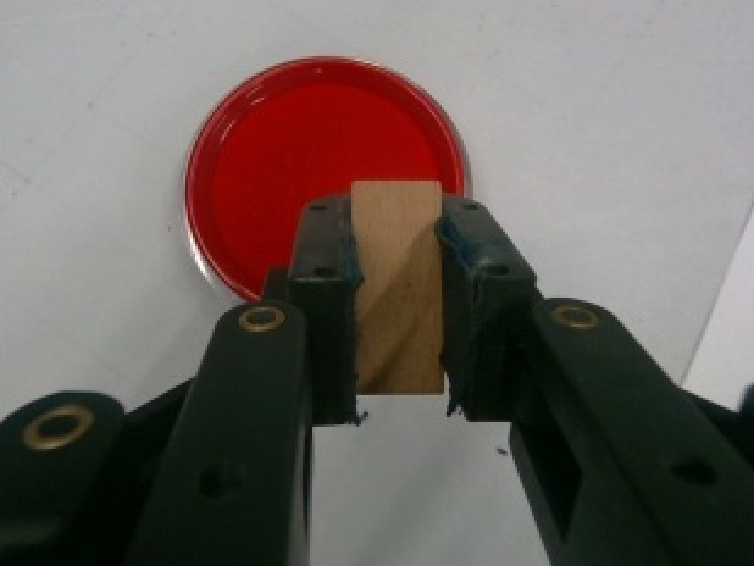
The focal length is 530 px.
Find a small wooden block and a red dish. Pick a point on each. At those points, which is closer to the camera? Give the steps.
Small wooden block: pixel (394, 206), depth ≈ 9.8 cm
Red dish: pixel (328, 123), depth ≈ 14.9 cm
Depths: 9.8 < 14.9
Closer: small wooden block
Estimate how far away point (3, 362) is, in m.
0.149
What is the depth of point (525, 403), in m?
0.082
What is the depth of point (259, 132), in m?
0.148
